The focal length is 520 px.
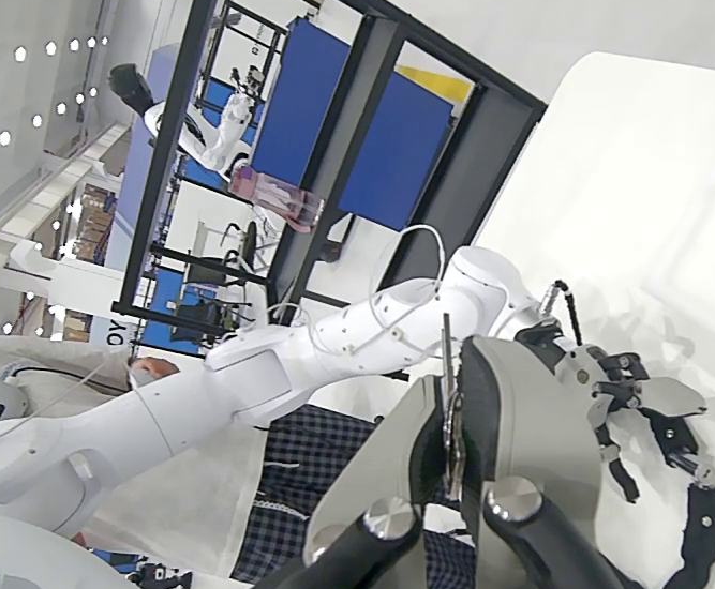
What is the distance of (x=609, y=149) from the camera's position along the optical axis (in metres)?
0.609

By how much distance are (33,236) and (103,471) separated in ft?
20.780

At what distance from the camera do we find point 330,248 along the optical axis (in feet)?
11.225

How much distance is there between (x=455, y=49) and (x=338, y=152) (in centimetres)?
32.9

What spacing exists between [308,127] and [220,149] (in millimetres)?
849

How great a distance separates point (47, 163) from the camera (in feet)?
21.885

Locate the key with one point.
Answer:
[447,429]

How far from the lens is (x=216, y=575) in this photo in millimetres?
912

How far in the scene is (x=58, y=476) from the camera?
58.4cm

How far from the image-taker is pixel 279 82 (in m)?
2.032

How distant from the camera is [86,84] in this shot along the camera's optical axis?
6.738m

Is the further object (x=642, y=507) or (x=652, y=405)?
(x=642, y=507)

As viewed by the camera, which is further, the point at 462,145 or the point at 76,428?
the point at 462,145

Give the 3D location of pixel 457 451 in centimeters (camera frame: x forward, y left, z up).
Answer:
(11.1, -2.1, -3.5)

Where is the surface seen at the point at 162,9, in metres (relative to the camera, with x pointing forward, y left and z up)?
(6.725, 2.190, 3.234)

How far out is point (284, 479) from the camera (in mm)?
1018

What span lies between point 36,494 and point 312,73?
1.726 meters

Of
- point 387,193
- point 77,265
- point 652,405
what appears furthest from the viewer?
point 77,265
